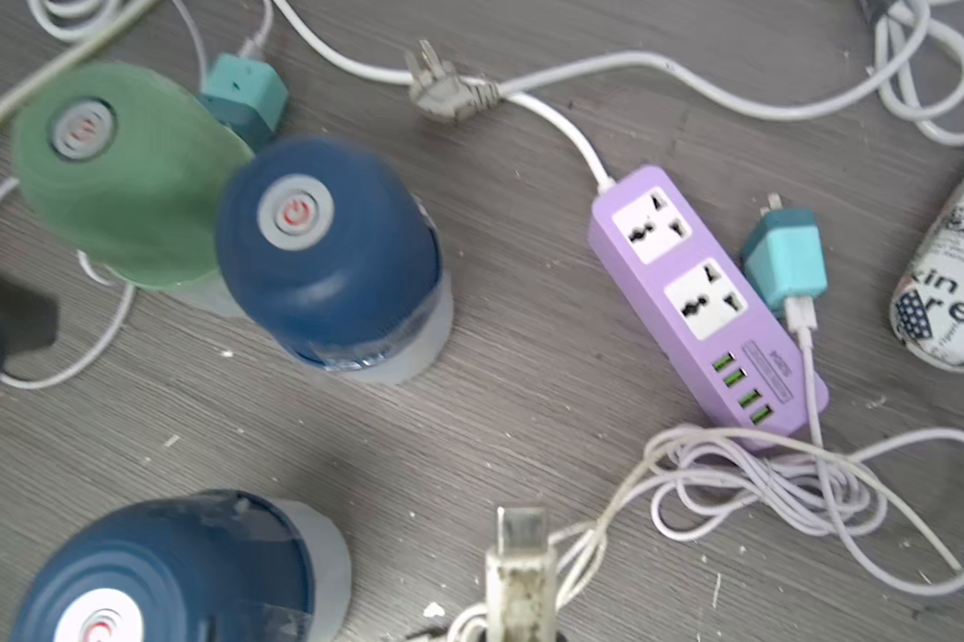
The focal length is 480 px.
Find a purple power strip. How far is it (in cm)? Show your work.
Position in the image: (733, 354)
Endpoints: (614, 186), (790, 434)
Size in the image = sqrt((790 - 614)**2 + (434 - 186)**2) = 304 px
Real size ~ 15.6 cm
Distance = focal length * real size / size in the image = 480 * 15.6 / 304 = 24.6 cm
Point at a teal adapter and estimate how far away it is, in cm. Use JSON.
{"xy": [242, 96], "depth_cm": 30.2}
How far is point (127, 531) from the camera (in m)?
0.167
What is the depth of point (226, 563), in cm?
17.3
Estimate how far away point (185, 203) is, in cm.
21.0
